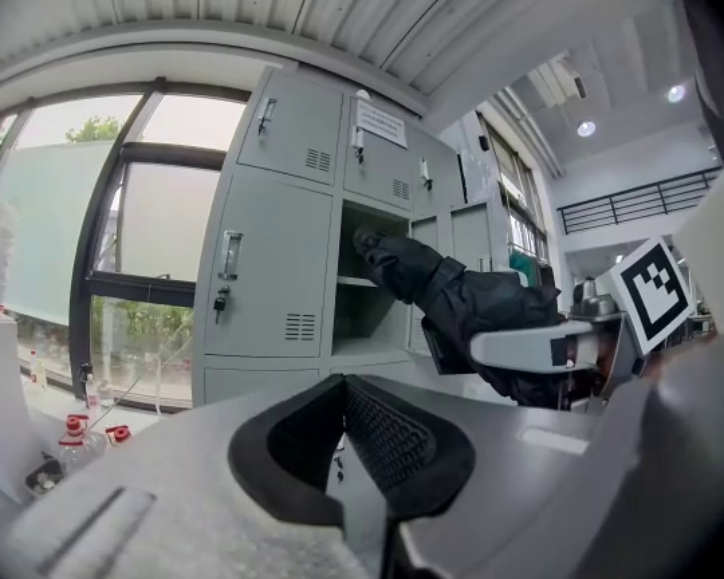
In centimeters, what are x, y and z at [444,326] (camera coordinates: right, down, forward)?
(7.7, 3.5, 18.3)

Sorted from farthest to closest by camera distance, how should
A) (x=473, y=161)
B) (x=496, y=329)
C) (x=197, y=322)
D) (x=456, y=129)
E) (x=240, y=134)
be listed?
(x=456, y=129) > (x=473, y=161) > (x=240, y=134) > (x=197, y=322) > (x=496, y=329)

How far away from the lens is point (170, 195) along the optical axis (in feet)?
2.792

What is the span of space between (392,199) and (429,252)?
48.6 cm

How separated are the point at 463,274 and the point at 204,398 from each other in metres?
0.524

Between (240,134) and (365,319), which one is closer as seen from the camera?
(240,134)

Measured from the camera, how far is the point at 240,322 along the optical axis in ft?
1.278

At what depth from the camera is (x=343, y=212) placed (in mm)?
605

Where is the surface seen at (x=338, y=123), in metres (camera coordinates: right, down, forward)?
(-0.066, -0.535, 0.533)

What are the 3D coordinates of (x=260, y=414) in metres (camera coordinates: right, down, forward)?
(-0.035, 0.045, 0.061)

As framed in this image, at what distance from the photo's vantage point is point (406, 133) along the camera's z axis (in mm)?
687

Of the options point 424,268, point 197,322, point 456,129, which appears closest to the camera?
point 424,268

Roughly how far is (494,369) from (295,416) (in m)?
0.156

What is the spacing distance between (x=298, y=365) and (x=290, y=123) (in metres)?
0.660

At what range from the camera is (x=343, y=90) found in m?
0.552

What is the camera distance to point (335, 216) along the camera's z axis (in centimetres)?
51.3

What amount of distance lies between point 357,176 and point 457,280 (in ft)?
1.680

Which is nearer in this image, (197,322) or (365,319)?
(197,322)

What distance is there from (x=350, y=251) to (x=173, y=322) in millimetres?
1042

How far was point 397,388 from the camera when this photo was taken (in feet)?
0.300

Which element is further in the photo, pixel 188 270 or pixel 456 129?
pixel 456 129

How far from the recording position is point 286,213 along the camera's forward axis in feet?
1.468

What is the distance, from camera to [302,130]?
18.61 inches
